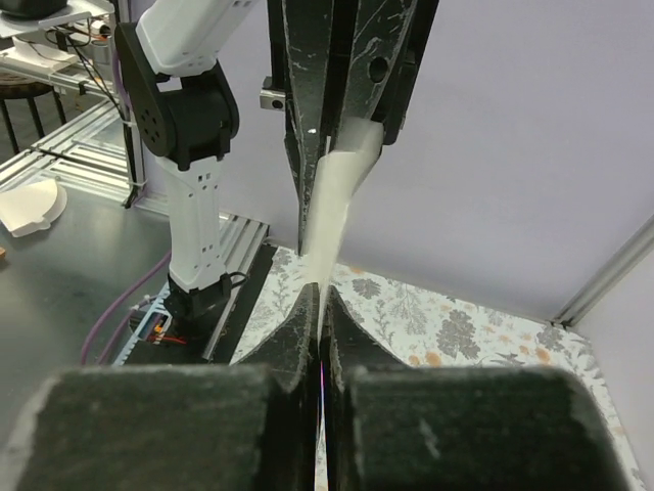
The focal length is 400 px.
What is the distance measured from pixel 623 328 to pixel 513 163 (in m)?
0.402

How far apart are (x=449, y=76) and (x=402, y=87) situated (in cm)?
52.8

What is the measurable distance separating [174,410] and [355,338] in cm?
6.6

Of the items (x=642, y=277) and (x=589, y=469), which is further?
(x=642, y=277)

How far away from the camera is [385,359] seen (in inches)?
3.19

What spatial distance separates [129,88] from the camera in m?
0.399

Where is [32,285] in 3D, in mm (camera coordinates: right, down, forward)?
(-490, 65, 663)

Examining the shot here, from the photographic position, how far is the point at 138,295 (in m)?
0.699

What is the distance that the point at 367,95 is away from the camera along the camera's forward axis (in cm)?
15.9

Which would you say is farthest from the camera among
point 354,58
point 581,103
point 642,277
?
point 642,277

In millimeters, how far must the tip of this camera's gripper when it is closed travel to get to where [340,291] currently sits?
669

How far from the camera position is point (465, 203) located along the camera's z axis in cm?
79.2

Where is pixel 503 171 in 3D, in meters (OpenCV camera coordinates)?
(0.329, -0.140, 0.736)

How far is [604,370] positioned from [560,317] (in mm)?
158

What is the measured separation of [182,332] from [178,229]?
8.62 inches

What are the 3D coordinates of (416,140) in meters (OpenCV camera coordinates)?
(0.166, -0.193, 0.728)

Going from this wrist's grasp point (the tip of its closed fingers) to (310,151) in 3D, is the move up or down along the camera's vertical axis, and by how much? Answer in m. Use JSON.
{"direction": "up", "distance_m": 0.056}

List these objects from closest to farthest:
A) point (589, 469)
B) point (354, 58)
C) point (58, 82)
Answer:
point (589, 469)
point (354, 58)
point (58, 82)

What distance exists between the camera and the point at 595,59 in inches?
23.55

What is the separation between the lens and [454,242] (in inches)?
33.82

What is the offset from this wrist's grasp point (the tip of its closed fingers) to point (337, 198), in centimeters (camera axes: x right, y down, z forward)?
(0.7, -3.7, 1.6)

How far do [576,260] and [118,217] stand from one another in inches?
37.86

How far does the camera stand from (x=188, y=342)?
2.126 ft

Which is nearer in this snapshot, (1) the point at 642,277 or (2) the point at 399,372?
(2) the point at 399,372

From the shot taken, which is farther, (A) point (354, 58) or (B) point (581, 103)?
(B) point (581, 103)

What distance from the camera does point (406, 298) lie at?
84.0 centimetres

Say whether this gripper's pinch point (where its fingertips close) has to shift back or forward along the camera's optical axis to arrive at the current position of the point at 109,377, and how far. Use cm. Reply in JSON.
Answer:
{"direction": "back", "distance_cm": 11.5}
